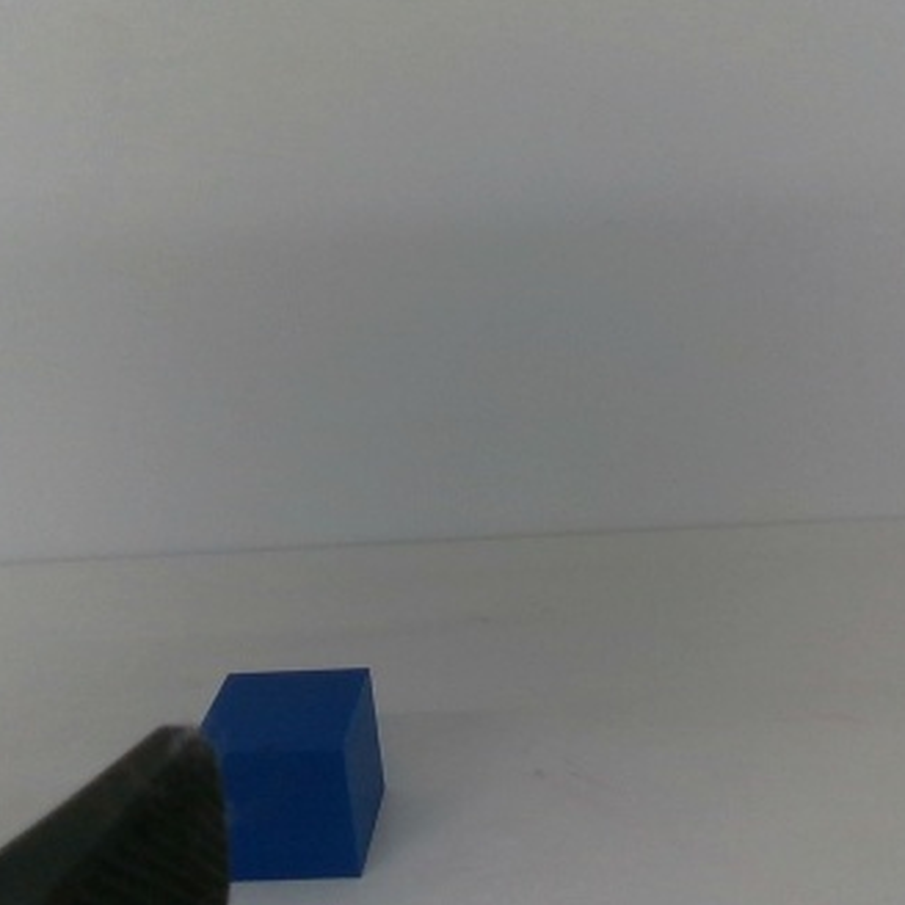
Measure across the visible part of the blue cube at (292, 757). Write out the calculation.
True size ≈ 6.9 cm
Opposite edges: (288, 671), (298, 878)
Size in pixels = sqrt((298 - 288)^2 + (878 - 671)^2) = 207 px
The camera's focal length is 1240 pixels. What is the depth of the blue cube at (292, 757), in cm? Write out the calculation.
Distance from the camera = focal length * true size / size in pixels = 1240 * 6.9 / 207 = 41.3 cm
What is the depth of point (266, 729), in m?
0.404
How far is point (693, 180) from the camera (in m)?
0.605
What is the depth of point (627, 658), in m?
0.542
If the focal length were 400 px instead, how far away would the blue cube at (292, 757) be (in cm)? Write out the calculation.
Distance from the camera = focal length * true size / size in pixels = 400 * 6.9 / 207 = 13.3 cm
